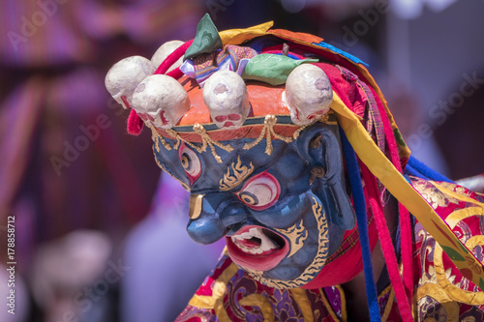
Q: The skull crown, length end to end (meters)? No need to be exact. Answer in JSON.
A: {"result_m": 0.3}
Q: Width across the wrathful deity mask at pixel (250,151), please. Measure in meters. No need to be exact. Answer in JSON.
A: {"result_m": 0.3}
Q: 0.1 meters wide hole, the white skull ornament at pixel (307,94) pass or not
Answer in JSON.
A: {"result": true}
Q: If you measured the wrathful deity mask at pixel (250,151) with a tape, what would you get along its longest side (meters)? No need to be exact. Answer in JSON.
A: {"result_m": 0.4}
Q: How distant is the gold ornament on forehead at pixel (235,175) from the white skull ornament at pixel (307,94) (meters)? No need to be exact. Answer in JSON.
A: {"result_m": 0.2}
